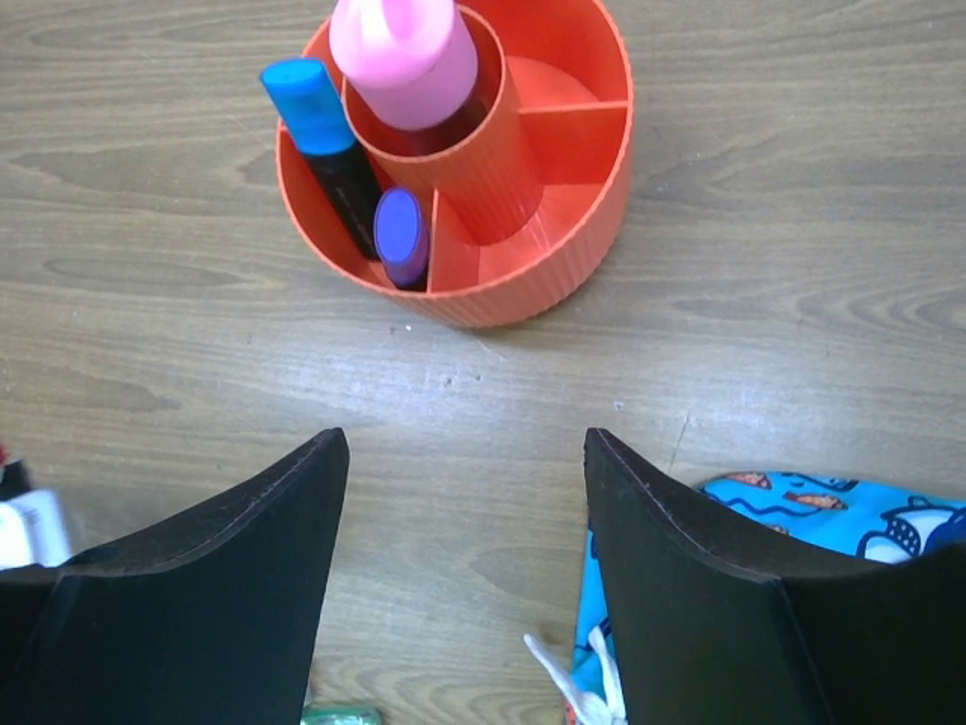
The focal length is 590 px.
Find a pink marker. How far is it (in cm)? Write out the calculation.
Position in the image: (408, 56)
Edges: (358, 91), (470, 35)
Size in pixels = sqrt((470 - 358)^2 + (91 - 35)^2) = 125 px
Real size ≈ 4.0 cm
Depth = focal length * real size / size in pixels = 590 * 4.0 / 125 = 18.9 cm
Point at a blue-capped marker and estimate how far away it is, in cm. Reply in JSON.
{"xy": [304, 94], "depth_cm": 21.6}
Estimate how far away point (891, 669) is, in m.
0.04
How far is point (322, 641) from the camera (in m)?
0.32
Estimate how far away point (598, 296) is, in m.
0.31
